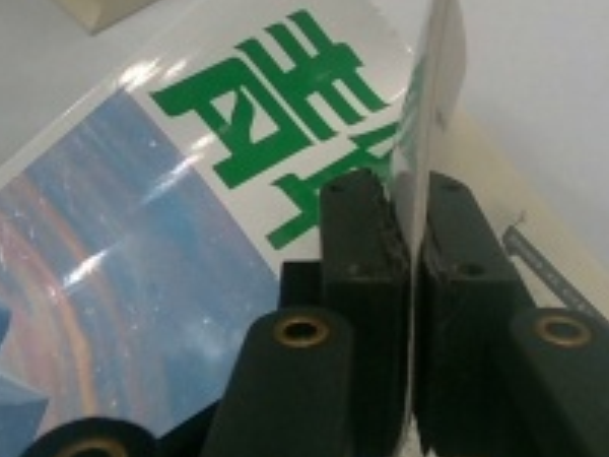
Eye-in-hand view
The distance from the camera to the surface at 41,62 comes out to 332 millimeters.
Measured in 3D, the distance from the surface at 41,62 to the surface at 19,409 is 182 millimeters.
The distance between the lens and the surface at 589,394 is 61 millimeters.
From where the picture was taken, the surface at 476,193 is about 253 millimeters away.
Measured from the camera, the surface at 272,376 is 66 millimeters away.
The surface at 19,409 sits 225 millimeters from the camera.
